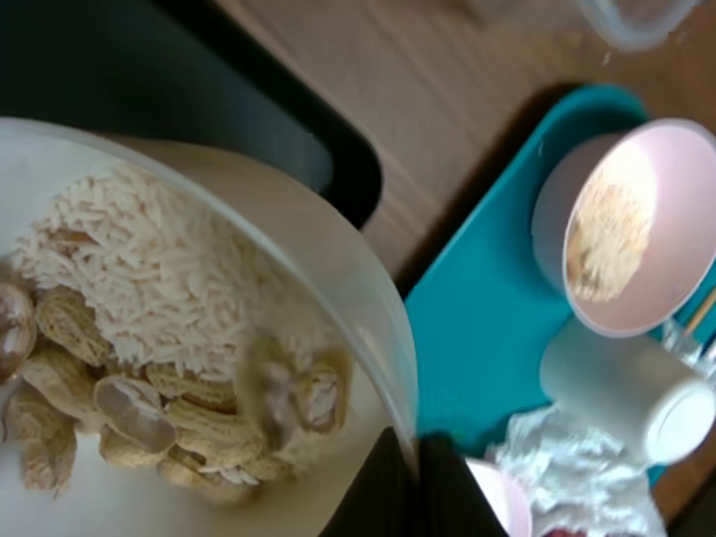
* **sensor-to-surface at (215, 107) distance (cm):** 22.6
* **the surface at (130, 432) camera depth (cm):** 12.0
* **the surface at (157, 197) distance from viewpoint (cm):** 10.9
